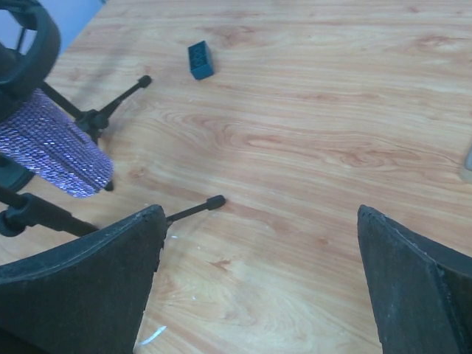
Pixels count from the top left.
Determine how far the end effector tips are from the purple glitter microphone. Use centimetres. About 11.9 centimeters.
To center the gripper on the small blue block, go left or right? Left.
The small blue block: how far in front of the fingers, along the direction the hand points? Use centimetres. About 37.1 centimeters.
